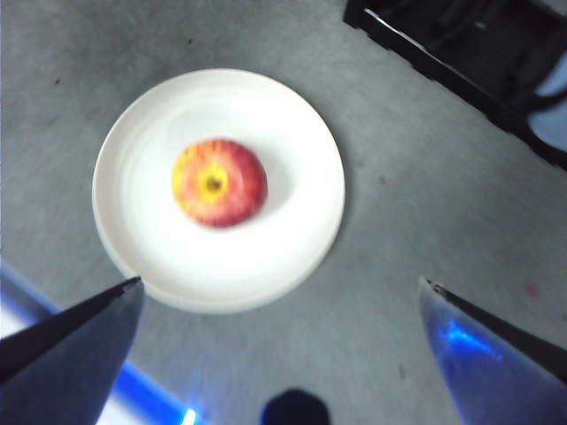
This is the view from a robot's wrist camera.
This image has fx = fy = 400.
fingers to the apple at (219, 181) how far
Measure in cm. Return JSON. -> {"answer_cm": 16.3}
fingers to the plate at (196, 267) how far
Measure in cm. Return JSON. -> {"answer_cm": 21.0}
